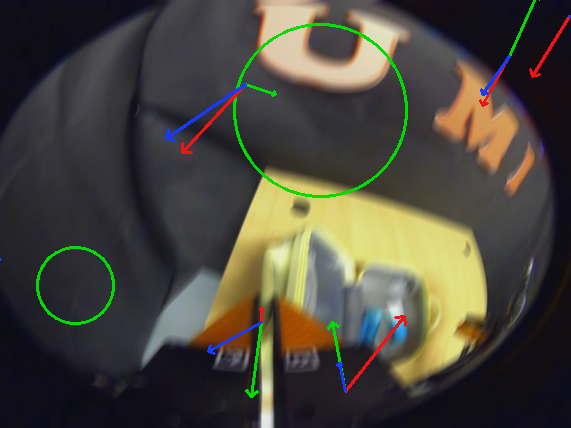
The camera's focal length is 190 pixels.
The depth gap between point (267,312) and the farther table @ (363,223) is 438 mm.
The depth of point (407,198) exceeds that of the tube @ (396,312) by 223 mm.
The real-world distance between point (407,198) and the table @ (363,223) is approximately 195 mm.
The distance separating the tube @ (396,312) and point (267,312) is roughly 383 mm.
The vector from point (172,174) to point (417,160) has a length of 777 mm.
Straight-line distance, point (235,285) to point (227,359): 344 mm.
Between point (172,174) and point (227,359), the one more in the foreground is point (227,359).
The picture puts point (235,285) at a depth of 376 mm.
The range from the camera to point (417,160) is 425 mm.
